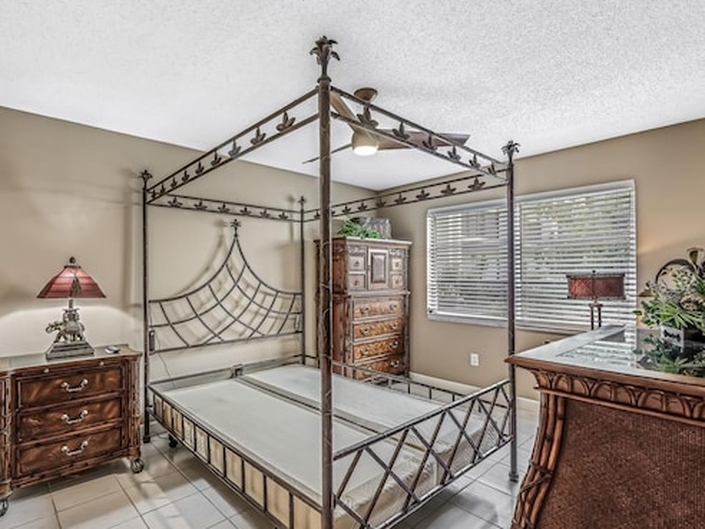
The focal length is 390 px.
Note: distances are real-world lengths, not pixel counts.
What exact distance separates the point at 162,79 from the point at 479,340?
12.4 ft

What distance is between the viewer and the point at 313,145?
3.48 m

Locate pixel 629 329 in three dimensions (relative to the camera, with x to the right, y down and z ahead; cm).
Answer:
(154, 37, 234)

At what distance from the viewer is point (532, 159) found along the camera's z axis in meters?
4.01

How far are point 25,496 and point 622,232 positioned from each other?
4838mm

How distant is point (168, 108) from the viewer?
2.61 meters

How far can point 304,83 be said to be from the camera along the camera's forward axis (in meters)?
2.36

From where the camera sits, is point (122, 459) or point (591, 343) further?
point (122, 459)

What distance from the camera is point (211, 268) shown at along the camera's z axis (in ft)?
11.7

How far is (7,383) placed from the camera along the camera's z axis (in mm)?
2036

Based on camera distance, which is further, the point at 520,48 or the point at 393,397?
the point at 393,397

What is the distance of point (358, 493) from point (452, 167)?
11.4 ft

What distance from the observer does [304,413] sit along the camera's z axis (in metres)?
2.66

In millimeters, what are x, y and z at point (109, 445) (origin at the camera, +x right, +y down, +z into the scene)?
(-1641, 1216, 2422)

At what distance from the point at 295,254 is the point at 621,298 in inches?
116

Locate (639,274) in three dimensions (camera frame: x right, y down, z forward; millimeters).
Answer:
(2350, 88, 3460)

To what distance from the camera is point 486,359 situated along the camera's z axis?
13.9 feet

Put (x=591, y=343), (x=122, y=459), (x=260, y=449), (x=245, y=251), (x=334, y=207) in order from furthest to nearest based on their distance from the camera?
1. (x=334, y=207)
2. (x=245, y=251)
3. (x=122, y=459)
4. (x=260, y=449)
5. (x=591, y=343)

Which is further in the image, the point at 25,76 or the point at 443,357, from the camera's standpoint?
the point at 443,357

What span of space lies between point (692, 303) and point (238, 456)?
6.93 ft

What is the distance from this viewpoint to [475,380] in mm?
4337

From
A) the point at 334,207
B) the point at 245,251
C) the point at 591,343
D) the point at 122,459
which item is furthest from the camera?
the point at 334,207

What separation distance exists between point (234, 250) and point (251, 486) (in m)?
2.30
